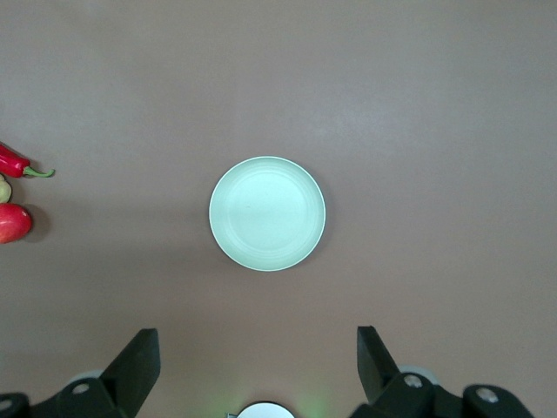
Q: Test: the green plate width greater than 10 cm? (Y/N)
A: Y
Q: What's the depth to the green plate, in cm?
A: approximately 66.6 cm
